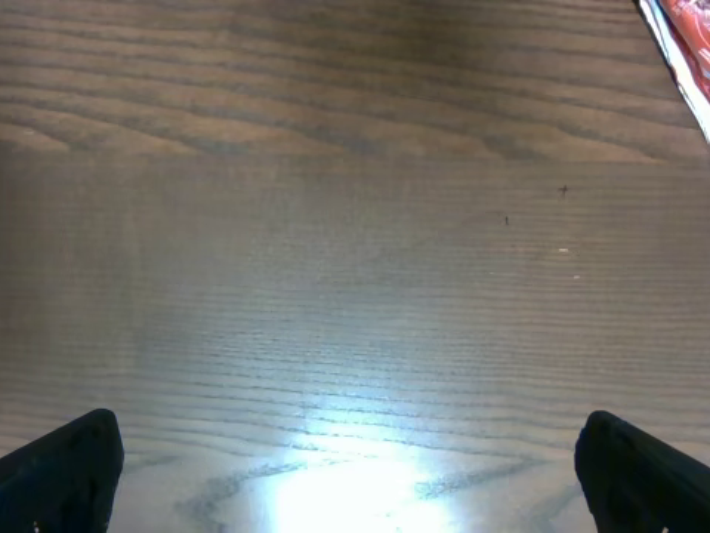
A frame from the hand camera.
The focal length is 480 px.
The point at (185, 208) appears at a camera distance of 11 inches.
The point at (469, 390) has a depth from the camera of 11 inches.
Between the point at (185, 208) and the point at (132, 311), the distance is 3 inches.
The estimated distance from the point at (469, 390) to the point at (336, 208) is 5 inches.
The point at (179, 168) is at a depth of 11 inches.
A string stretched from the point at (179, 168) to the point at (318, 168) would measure 3 inches.
